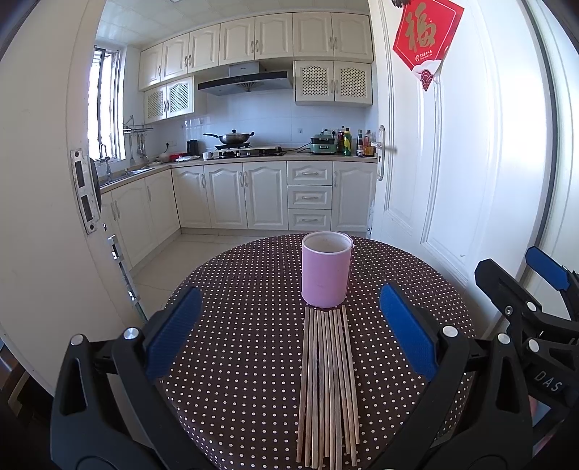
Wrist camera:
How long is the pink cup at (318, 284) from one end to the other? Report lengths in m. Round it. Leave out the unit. 0.11
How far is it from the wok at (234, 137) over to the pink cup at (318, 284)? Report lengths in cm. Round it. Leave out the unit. 202
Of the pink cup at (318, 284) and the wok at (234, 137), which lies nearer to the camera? pink cup
